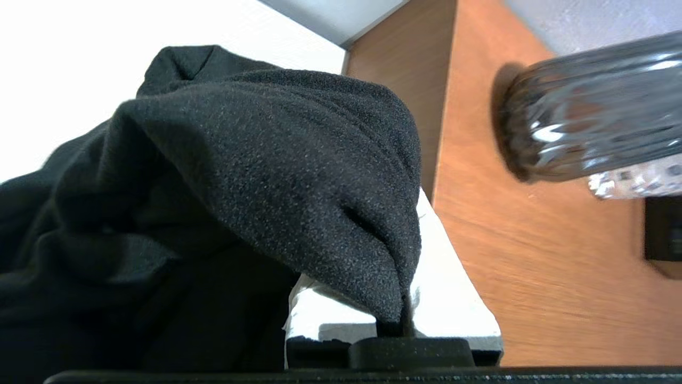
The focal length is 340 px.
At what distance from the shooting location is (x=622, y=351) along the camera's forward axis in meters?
0.403

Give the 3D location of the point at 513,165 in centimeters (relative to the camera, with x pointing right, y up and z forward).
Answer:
(13.2, 2.3, 26.4)

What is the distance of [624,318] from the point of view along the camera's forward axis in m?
0.409

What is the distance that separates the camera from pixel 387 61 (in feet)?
0.994

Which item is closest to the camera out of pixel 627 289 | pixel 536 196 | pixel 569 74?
pixel 569 74

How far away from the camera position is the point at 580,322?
33.0cm

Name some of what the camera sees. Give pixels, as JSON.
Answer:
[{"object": "ribbed glass bottle", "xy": [591, 112]}]

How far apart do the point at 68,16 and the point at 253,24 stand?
0.465 ft

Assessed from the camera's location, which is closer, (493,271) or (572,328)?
(493,271)

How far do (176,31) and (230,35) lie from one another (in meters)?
0.046

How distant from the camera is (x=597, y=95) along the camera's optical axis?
215mm

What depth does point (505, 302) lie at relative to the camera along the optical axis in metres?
0.249

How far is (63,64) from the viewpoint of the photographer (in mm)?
237

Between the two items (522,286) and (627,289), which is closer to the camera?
(522,286)

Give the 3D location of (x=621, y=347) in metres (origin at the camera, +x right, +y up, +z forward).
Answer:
(0.330, -0.180, 0.401)

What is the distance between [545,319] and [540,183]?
114mm

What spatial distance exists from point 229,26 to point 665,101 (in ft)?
1.088

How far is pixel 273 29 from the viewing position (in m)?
0.333
